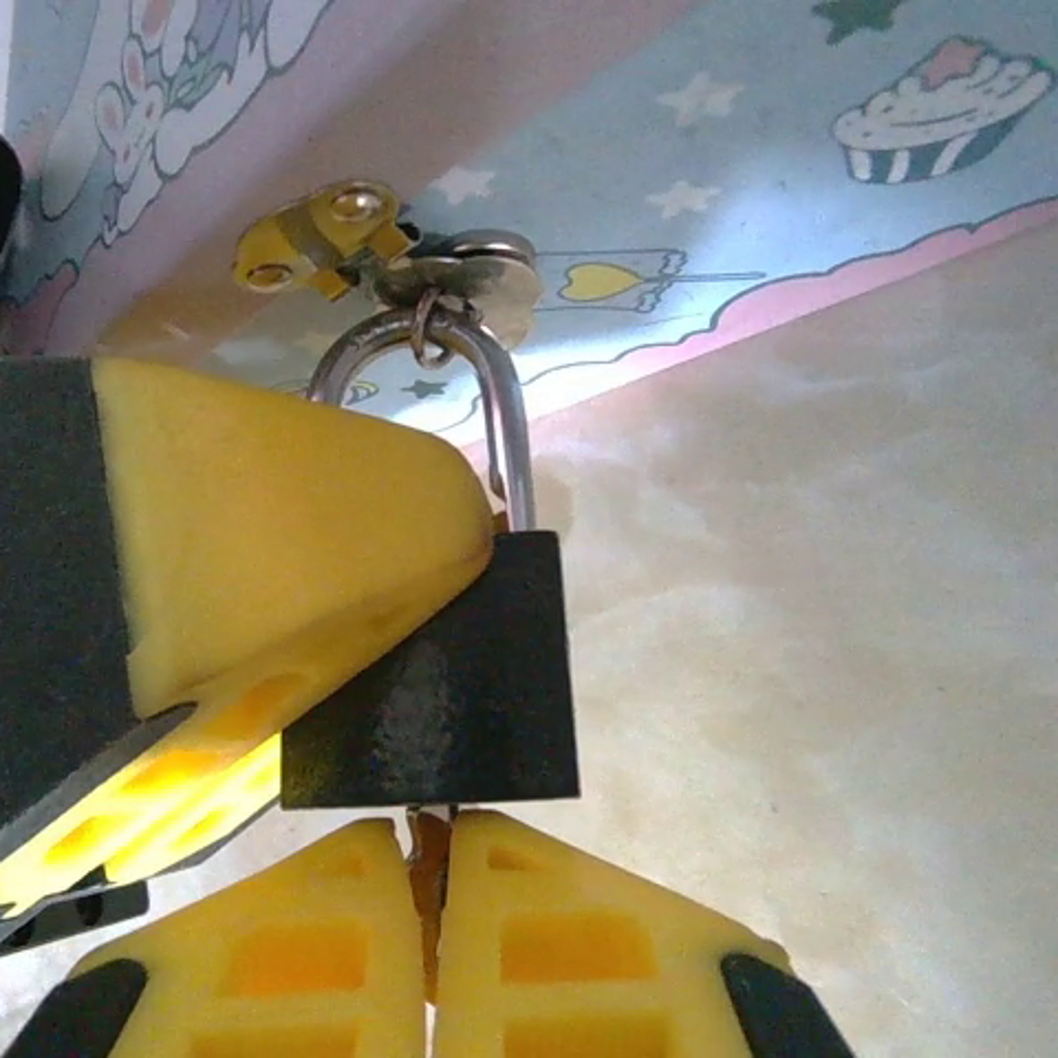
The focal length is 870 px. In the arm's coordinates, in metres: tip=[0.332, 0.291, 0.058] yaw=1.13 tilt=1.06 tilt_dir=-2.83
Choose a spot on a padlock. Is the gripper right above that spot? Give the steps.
Padlock: at (461, 717)
Where the gripper would land: (663, 837)
Gap right in the picture ≈ 0.012 m (as if seen from straight overhead; perspective puts the point's pixel left of the landing spot)
Gap up in the picture ≈ 0.014 m
Picture right, in the arm's axes = (cos(yaw), sin(yaw)) = (cos(1.13), sin(1.13)) = (0.427, 0.904)
Picture up, in the arm's axes = (-sin(yaw), cos(yaw)) = (-0.904, 0.427)
Move = gap right × picture right + gap up × picture up = 0.012 × (0.427, 0.904) + 0.014 × (-0.904, 0.427) = (-0.008, 0.017) m
New position = tip + move = (0.332, 0.291) + (-0.008, 0.017) = (0.324, 0.308) m
Distance to move = √((-0.008)² + 0.017²) = 0.019 m
Lined up (within 0.02 m)? 0.019 < 0.02, so yes
